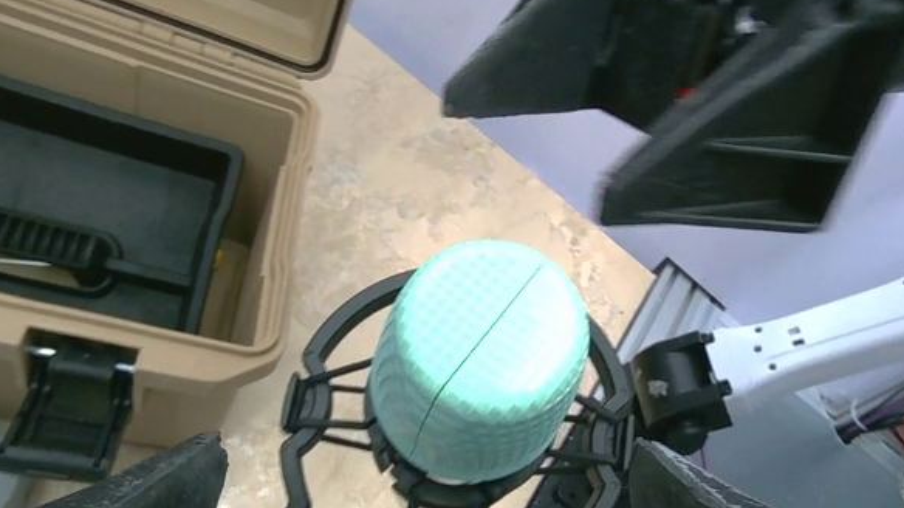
(1) Check whether the tan toolbox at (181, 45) lies right of the TCP. (yes/no)
Solution: No.
(2) how far forward along the approach axis is the tan toolbox relative to the finger tips
Tell me briefly.
Solution: 0.366 m or so.
